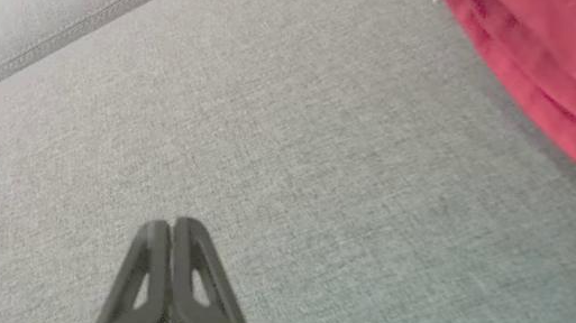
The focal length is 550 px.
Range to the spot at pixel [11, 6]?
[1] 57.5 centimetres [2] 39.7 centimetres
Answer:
1
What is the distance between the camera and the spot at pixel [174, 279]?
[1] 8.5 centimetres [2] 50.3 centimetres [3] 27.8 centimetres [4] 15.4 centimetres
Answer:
1
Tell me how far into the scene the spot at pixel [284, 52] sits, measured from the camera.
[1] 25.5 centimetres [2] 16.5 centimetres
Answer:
1
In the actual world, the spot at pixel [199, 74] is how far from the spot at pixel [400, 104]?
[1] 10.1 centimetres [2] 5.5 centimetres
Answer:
1
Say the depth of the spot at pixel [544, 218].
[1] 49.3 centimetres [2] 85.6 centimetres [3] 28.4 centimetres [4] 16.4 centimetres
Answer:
4
